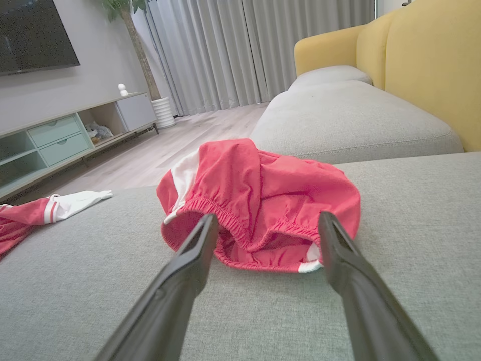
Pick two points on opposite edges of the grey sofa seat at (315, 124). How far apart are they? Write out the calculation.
Actual size: about 50.5 cm
Edge pixels: (254, 130), (429, 114)
Size in pixels = sqrt((429 - 254)^2 + (130 - 114)^2) = 176 px
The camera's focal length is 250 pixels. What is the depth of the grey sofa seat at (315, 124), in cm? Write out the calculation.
Depth = focal length * actual size / size in pixels = 250 * 50.5 / 176 = 71.7 cm
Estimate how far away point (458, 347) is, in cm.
14.4
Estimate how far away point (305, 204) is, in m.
0.226
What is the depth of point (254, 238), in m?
0.238
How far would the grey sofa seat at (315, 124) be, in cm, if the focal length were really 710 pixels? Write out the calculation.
Depth = focal length * actual size / size in pixels = 710 * 50.5 / 176 = 203.7 cm
